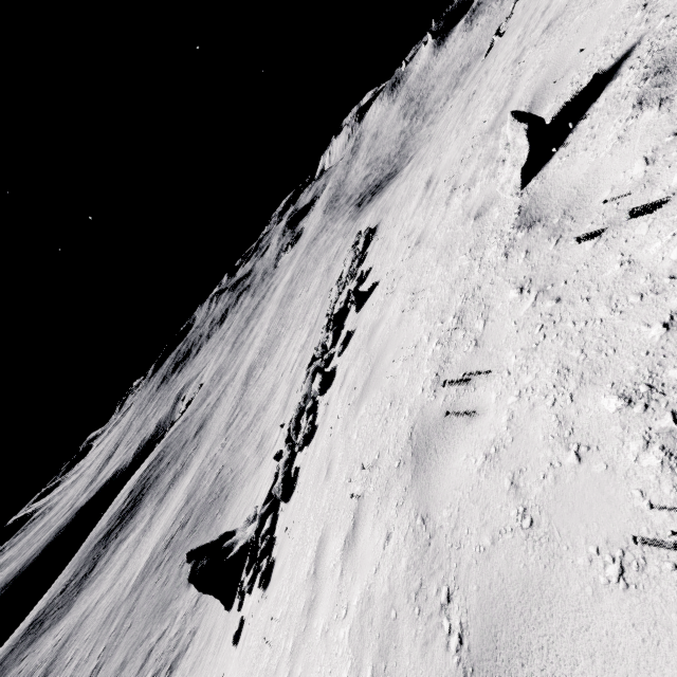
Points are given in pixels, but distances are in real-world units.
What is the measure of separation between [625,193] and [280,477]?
8.36 metres

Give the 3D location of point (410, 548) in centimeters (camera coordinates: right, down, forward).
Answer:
(49, 141, 228)

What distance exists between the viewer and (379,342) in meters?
5.93

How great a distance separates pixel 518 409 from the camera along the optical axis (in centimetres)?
197

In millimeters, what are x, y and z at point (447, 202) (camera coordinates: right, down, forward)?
(1997, -2480, 6176)

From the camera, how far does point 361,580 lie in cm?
268

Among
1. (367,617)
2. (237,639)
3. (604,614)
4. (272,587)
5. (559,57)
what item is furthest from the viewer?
(237,639)

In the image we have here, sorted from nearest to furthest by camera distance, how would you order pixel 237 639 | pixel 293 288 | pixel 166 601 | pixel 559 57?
pixel 559 57 < pixel 237 639 < pixel 166 601 < pixel 293 288

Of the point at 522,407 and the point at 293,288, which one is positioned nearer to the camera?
the point at 522,407

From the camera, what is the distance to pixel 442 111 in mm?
48719

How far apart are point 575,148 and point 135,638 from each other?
29.4 m

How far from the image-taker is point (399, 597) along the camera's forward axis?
2.15 meters

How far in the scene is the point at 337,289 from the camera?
727 inches

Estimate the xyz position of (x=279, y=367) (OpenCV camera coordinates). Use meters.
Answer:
(-5.65, 2.80, 32.59)

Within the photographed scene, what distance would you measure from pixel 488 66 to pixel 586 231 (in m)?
14.2

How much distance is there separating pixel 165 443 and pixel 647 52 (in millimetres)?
79698

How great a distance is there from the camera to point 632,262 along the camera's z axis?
1726 millimetres

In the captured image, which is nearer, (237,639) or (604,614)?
(604,614)

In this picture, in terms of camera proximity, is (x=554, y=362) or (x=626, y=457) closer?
(x=626, y=457)

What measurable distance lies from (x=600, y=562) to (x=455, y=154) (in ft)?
27.9

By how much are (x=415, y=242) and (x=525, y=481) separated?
20.5 feet

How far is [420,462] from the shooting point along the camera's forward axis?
8.84 ft

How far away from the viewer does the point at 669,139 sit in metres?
1.90
